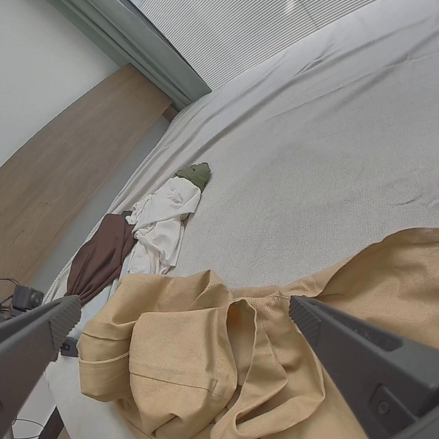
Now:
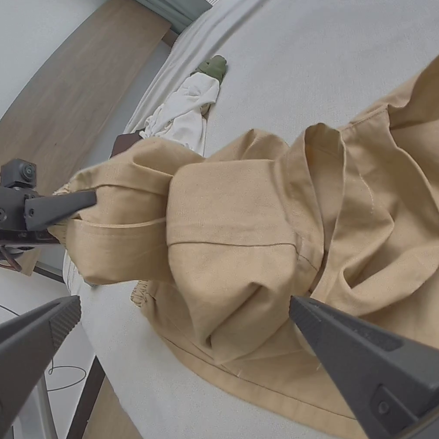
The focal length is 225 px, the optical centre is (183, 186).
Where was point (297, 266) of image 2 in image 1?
[209, 400]
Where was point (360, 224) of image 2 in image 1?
[263, 376]
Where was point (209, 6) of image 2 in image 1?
[209, 91]
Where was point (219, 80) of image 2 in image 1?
[200, 190]
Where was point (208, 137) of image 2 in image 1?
[183, 247]
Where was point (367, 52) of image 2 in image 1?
[321, 207]
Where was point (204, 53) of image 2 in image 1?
[193, 151]
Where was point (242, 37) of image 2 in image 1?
[228, 147]
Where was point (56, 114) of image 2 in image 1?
[52, 174]
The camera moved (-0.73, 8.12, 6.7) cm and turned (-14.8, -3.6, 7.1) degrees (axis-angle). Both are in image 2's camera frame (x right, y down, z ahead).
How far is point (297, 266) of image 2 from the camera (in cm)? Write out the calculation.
In image 1: (209, 400)
Lens distortion: too large to triangulate
Estimated depth ≈ 10.7 cm
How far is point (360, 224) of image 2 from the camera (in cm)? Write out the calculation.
In image 1: (263, 376)
Lens distortion: too large to triangulate
Estimated depth ≈ 10.3 cm
